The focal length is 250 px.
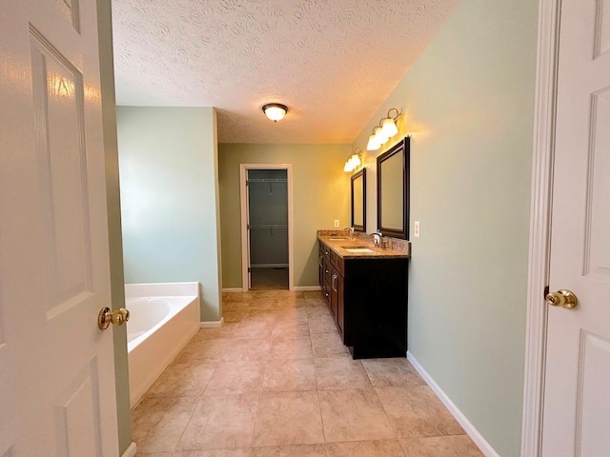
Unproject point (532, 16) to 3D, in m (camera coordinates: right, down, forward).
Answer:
(0.87, -0.81, 0.97)

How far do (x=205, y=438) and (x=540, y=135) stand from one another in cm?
208

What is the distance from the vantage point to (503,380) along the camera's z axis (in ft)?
3.72

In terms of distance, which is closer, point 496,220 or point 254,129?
point 496,220

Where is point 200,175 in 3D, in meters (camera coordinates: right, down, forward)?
(-1.10, -0.56, 2.67)

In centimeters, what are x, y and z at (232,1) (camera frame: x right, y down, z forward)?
(-39, -122, 135)

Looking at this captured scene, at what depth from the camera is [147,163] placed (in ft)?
8.61

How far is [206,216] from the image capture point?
8.94 ft

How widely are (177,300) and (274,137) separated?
249cm

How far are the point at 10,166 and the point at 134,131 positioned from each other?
8.65ft

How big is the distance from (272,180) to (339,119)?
8.49 ft

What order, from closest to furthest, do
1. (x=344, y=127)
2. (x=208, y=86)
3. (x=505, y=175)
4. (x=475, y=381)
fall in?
1. (x=505, y=175)
2. (x=475, y=381)
3. (x=208, y=86)
4. (x=344, y=127)

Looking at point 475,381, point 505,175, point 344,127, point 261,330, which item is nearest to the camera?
point 505,175

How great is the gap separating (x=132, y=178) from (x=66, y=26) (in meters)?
2.35

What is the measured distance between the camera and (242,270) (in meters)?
4.07

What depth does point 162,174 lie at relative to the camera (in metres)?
2.64

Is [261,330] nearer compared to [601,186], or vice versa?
[601,186]

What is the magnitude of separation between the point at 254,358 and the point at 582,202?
2.22m

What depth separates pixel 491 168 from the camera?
1177 millimetres

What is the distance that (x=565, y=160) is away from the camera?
85cm

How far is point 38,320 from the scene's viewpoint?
0.49m

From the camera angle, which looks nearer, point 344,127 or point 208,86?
point 208,86

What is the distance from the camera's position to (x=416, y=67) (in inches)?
72.5
